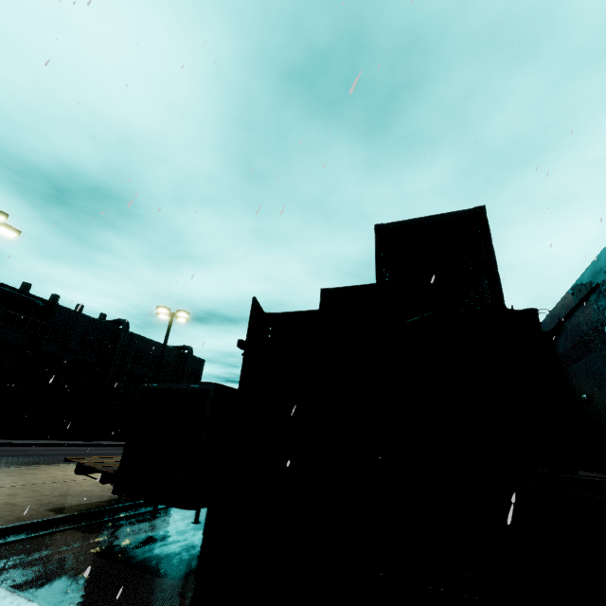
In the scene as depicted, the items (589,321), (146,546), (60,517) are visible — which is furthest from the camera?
(589,321)

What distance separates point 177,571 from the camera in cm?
676

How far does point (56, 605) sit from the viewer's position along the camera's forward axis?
5188 mm

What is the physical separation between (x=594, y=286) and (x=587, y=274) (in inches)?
29.6

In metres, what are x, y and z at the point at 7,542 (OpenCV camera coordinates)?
(-7.23, 5.84, 7.40)

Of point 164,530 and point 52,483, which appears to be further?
point 52,483

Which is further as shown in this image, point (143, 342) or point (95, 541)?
point (143, 342)

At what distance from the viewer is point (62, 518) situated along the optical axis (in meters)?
8.84

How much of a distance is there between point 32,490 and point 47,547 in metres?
5.93

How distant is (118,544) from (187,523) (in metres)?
2.65

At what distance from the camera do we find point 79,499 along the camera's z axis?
10.9 metres

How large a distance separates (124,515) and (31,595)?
5269 millimetres

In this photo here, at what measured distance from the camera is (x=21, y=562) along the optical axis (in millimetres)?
6555

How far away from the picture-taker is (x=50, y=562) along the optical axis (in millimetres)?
6664

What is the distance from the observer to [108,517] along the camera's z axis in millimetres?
9844

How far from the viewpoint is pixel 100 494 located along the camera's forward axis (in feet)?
38.9

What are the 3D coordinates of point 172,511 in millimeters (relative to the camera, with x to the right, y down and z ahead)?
(-4888, 7838, 11375)

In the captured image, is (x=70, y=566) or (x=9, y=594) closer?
(x=9, y=594)

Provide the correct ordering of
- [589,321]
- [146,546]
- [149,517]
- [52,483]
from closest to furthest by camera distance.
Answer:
[146,546] < [149,517] < [52,483] < [589,321]

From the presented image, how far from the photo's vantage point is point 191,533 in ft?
30.3

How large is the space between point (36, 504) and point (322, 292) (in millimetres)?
11840

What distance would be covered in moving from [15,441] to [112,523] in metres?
30.7

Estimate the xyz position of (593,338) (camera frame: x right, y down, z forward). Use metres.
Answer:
(14.03, 1.72, 14.65)
